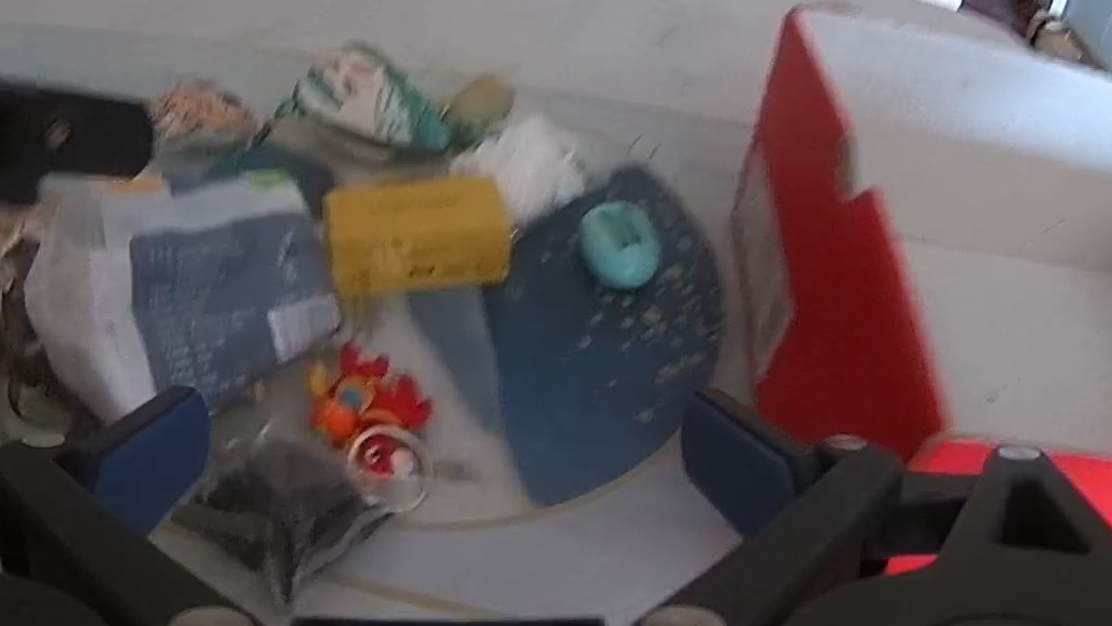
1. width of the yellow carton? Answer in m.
0.043
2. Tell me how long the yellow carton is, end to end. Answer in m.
0.071
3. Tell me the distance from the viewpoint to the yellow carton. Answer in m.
0.304
